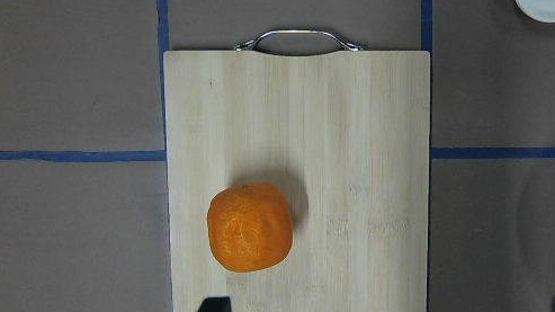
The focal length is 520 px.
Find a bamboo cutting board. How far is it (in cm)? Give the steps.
Pixel: (327, 126)
Opposite edges: (170, 221), (427, 221)
Apparent size = 427 - 170 = 257 px
Real size ≈ 24.1 cm
Distance = focal length · real size / apparent size = 520 · 24.1 / 257 = 48.8 cm
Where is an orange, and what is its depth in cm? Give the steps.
Pixel: (249, 216)
Opposite edges: (244, 185), (256, 269)
Apparent size = √((256 - 244)² + (269 - 185)²) = 85 px
Real size ≈ 6.9 cm
Distance = focal length · real size / apparent size = 520 · 6.9 / 85 = 42.2 cm
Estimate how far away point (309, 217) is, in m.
0.487
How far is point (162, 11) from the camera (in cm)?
48.4
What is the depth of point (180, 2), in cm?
48.2
